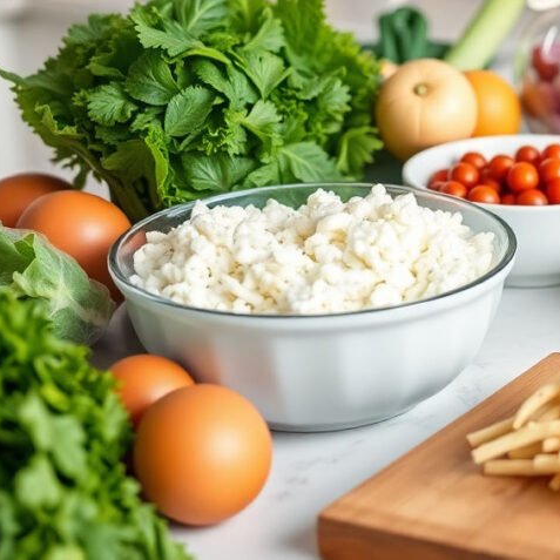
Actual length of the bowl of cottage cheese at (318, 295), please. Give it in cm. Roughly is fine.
~18 cm.

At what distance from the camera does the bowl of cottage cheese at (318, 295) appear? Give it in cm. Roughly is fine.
~100 cm.

